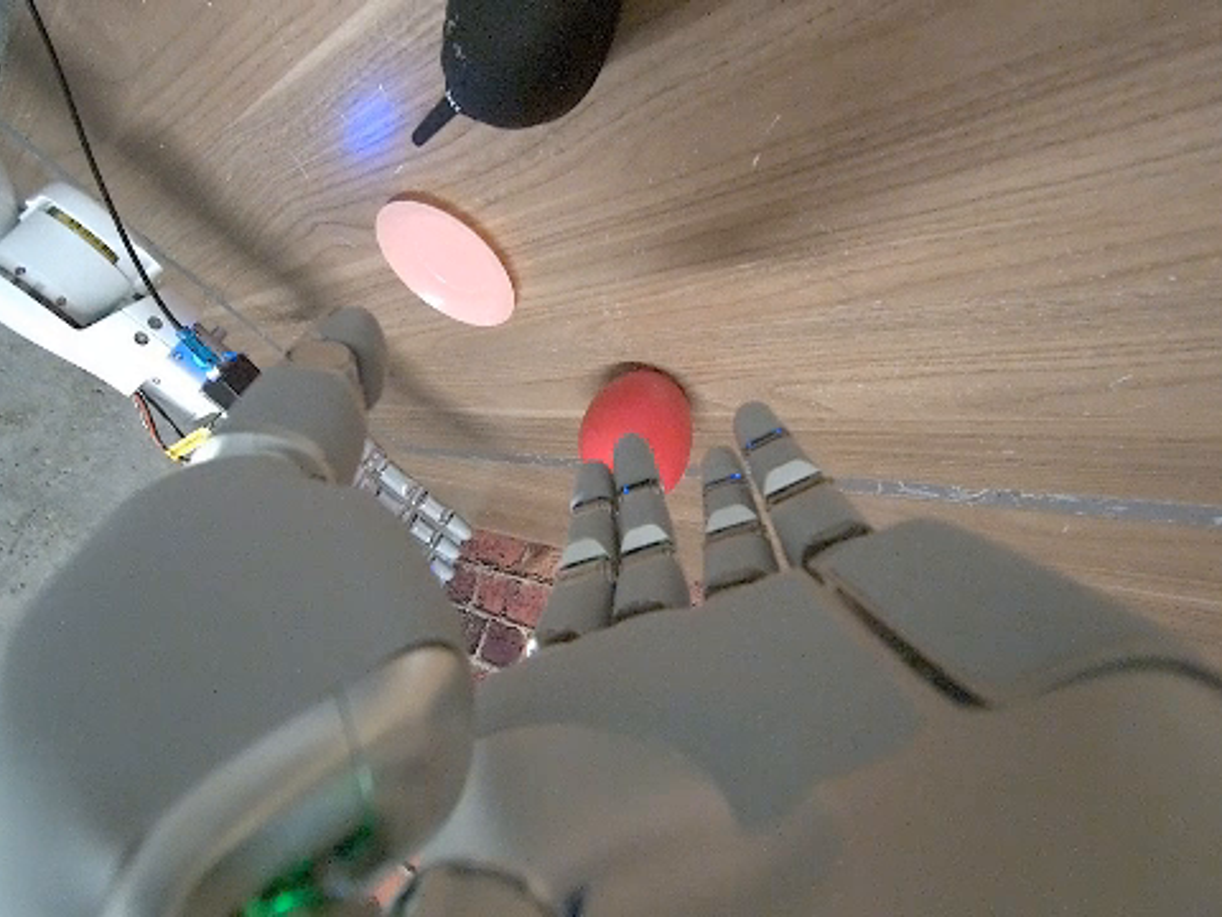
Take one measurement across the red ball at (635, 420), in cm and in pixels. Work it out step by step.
Physical size ≈ 6.9 cm
Edges: (591, 404), (691, 441)
Apparent size = √((691 − 591)² + (441 − 404)²) = 107 px
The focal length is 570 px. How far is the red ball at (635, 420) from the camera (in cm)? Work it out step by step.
Distance = focal length × physical size / apparent size = 570 × 6.9 / 107 = 36.8 cm
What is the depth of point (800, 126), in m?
0.21
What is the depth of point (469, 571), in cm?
100.6
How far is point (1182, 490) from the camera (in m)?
0.28
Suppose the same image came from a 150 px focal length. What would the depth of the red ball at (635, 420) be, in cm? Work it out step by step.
Distance = focal length × physical size / apparent size = 150 × 6.9 / 107 = 9.7 cm
